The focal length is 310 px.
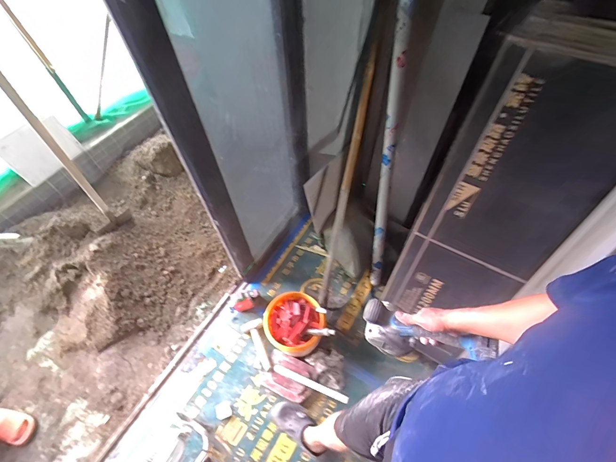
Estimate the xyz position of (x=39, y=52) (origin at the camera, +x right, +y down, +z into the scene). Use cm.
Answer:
(-148.2, -98.4, 169.8)

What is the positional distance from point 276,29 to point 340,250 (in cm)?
94.7

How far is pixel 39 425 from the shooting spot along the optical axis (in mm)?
1398

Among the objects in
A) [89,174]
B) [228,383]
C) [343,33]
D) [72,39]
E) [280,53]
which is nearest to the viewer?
[280,53]

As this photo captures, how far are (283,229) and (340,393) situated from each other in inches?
35.67

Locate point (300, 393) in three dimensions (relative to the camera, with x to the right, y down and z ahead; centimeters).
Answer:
(-3.4, 69.2, 130.8)

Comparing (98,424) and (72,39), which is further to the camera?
(72,39)

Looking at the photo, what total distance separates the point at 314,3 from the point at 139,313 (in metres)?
1.65

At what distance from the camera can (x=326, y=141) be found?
1550 millimetres

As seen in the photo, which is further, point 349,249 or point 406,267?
point 349,249

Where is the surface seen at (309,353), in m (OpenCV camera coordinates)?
(0.009, 0.556, 1.399)

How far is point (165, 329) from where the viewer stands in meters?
1.61

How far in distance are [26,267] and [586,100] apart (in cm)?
248.0

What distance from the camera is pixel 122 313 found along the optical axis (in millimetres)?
1578

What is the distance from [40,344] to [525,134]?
2.29 metres

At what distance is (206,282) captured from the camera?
1.75 m

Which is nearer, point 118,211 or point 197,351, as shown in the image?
point 197,351

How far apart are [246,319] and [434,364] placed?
89.2 cm

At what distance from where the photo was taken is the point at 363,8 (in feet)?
3.27

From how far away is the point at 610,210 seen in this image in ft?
2.57

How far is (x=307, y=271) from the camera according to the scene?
1675 millimetres

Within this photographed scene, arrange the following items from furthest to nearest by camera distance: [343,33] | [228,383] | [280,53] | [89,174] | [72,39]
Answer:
[89,174]
[72,39]
[228,383]
[343,33]
[280,53]

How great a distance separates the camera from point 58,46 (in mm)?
1715
